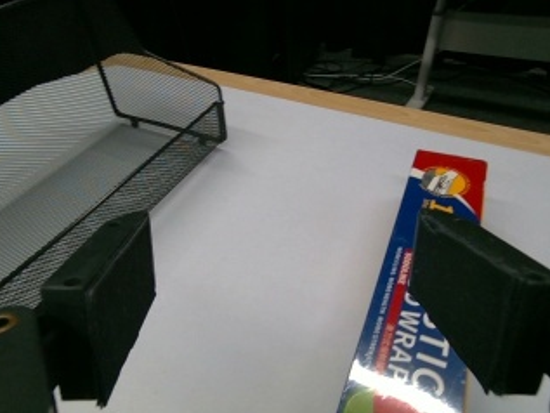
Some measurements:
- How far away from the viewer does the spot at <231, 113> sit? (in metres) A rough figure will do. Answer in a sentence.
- Looking through the camera, the spot at <231, 113> is about 0.47 m away.
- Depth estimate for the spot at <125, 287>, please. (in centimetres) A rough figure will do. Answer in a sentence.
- The spot at <125, 287> sits 8 cm from the camera.
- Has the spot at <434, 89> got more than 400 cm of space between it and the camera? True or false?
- false
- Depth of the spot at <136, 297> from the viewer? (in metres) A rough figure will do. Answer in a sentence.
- The camera is separated from the spot at <136, 297> by 0.08 m.
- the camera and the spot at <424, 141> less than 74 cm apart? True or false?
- true
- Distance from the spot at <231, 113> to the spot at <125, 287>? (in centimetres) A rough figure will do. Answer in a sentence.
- Going straight from the spot at <125, 287> to the spot at <231, 113> covers 42 cm.
